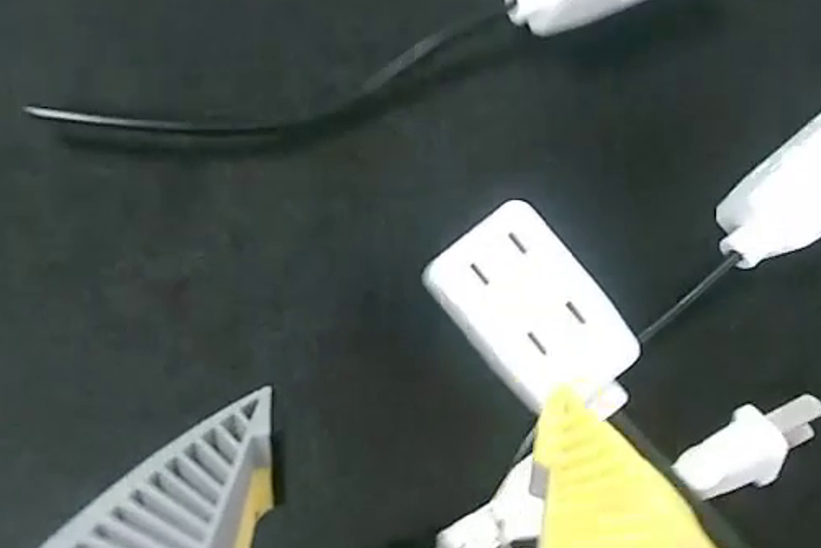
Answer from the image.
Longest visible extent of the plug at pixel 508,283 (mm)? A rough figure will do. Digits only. 56
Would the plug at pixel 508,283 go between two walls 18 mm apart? nope
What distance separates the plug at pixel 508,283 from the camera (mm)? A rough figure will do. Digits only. 184
